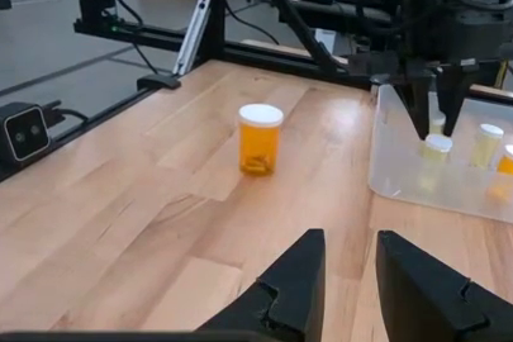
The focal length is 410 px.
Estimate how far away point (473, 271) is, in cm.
35.7
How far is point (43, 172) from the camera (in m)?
0.386
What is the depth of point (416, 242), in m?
0.380
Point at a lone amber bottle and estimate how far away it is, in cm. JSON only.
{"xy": [261, 138], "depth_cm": 41.4}
